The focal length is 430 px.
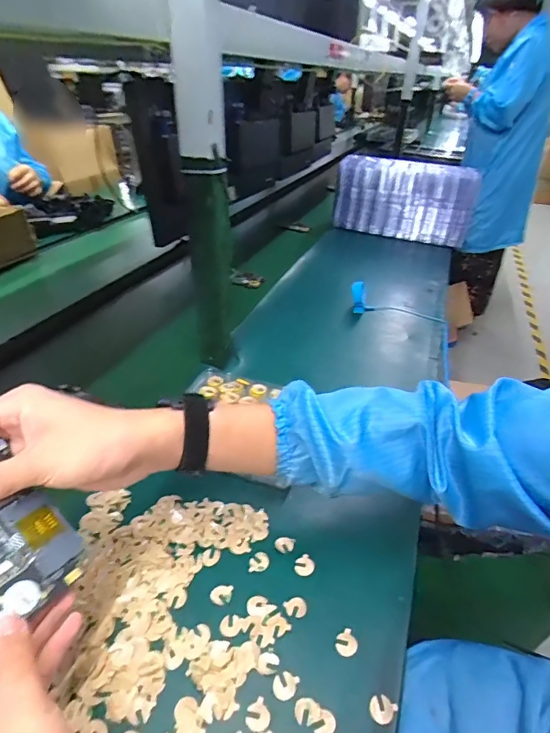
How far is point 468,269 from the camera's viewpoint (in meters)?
2.168

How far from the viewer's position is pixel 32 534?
0.308 metres

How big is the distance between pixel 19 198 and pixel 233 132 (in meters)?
0.698

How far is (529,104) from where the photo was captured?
2269mm

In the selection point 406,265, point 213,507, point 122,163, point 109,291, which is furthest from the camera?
point 122,163

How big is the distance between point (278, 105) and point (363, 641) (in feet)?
5.093

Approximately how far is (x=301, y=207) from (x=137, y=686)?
1.886m

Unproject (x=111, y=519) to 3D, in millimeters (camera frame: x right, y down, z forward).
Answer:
(-170, 159, 450)

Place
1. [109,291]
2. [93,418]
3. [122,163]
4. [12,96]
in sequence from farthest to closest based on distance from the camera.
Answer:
[12,96] > [122,163] > [109,291] > [93,418]

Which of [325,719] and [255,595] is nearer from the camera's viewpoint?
[325,719]

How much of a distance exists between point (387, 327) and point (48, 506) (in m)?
0.679

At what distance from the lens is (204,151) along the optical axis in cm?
49.4

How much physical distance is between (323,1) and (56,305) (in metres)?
1.761

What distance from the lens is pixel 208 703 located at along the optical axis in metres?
0.325

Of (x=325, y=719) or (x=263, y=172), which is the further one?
(x=263, y=172)

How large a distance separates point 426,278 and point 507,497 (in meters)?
0.834

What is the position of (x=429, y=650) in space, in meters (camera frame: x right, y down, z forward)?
(0.193, 0.356, 0.533)

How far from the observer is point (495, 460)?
1.021ft

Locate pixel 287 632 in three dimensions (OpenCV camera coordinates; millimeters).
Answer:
(11, 228, 368)

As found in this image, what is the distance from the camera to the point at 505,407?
33.8 cm

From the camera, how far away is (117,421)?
0.320 m

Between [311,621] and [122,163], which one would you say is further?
[122,163]

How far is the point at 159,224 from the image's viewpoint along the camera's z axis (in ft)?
3.134
